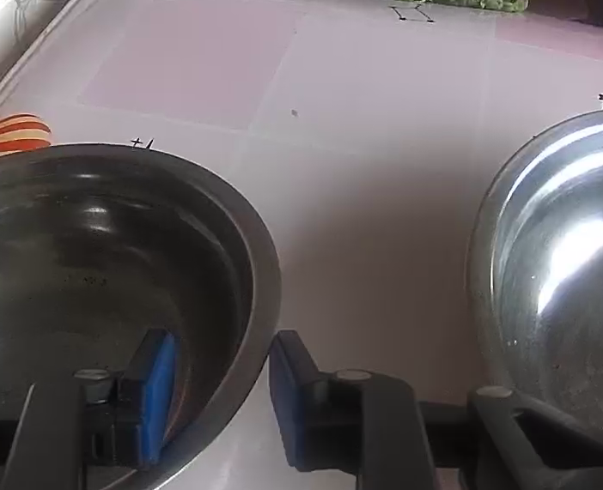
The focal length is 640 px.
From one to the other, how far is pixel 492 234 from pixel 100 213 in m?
0.124

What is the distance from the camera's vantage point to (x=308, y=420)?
0.100 metres

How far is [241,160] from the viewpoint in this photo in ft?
0.927

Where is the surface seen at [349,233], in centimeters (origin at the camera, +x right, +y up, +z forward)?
(1.9, 0.4, 25.4)

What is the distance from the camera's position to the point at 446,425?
0.298 feet

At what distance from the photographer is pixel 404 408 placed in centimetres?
8.9

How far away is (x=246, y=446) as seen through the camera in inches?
8.04

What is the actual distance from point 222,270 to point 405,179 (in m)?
0.118

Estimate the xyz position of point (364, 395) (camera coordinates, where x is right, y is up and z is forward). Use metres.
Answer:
(0.010, -0.022, 0.094)

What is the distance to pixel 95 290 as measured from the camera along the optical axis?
195 millimetres

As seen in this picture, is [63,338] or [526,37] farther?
[526,37]

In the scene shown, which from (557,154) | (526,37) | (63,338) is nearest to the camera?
(63,338)

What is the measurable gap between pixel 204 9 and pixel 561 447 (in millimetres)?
342

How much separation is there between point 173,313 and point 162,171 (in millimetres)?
43

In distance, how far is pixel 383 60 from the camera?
31.8cm

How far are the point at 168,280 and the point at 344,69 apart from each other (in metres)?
0.170

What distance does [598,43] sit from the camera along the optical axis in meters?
0.336

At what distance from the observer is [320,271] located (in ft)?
0.802

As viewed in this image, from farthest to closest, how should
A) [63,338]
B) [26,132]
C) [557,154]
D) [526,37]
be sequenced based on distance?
[526,37], [26,132], [557,154], [63,338]

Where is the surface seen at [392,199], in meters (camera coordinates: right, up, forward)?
(0.038, 0.018, 0.263)

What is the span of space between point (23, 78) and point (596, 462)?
0.365 metres

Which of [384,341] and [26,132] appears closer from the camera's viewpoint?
[384,341]
